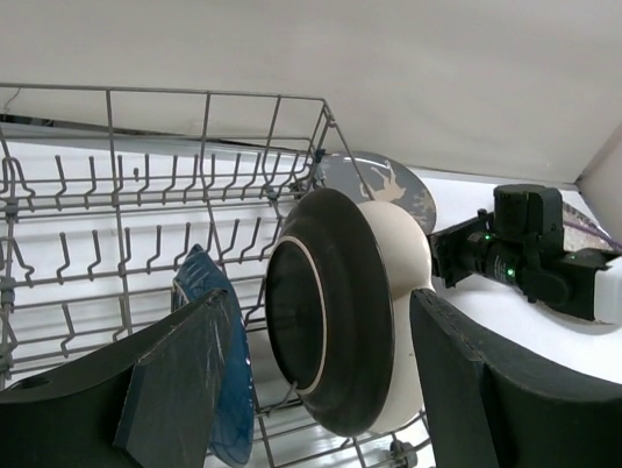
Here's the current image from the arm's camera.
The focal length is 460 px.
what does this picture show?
it shows a wire dish rack holding a few plates on a white surface, seen from between two dark gripper fingers.
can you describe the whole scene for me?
a metal wire dish rack sits on a white surface against a pale wall, with a blue dish, a dark dish and a cream one standing upright in it. behind the rack there's a grey round item with a light pattern, and on the right there's a black robotic-looking device with small green lights. two dark gripper fingers reach in from the bottom of the view.
What distance is the blue plate near [235, 381] from the camera at? Tell me briefly.
340 millimeters.
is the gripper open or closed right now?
the gripper is open, with its two dark fingers spread apart.
